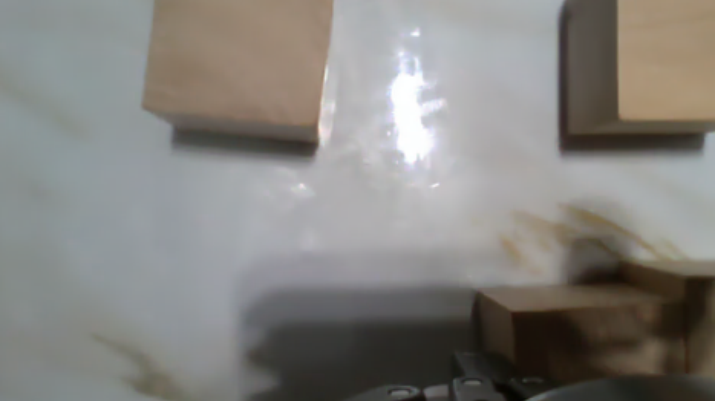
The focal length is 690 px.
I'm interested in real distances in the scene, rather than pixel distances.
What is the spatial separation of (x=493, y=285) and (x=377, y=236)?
0.147 ft

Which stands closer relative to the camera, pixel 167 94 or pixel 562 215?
pixel 167 94

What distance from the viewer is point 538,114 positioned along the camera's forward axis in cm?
24.5

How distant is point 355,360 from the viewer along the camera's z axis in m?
0.243

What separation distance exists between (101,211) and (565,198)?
16.3 cm

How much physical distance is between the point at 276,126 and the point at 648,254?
0.140m

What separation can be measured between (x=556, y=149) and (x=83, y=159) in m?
0.166

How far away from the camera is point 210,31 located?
19.3 cm

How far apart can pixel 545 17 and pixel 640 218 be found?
78 millimetres

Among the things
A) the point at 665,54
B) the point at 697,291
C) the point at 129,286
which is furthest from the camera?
the point at 129,286

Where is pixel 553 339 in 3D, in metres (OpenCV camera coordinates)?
(0.051, 0.036, 0.179)

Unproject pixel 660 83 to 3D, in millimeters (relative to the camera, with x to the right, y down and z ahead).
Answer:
(86, -33, 198)

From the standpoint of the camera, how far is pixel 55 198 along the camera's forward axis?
0.241 metres

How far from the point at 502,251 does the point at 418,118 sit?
5.6 cm

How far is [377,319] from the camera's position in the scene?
9.58 inches

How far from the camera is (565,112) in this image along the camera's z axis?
24.6 centimetres

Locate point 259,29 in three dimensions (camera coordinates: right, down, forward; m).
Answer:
(-0.027, -0.048, 0.194)

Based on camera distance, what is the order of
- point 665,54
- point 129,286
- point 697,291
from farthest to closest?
point 129,286 > point 665,54 > point 697,291

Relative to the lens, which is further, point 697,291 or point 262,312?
point 262,312

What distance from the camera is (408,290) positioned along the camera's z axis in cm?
24.4

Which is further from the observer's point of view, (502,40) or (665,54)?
(502,40)

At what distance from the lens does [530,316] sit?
17.9cm

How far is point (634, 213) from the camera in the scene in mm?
246
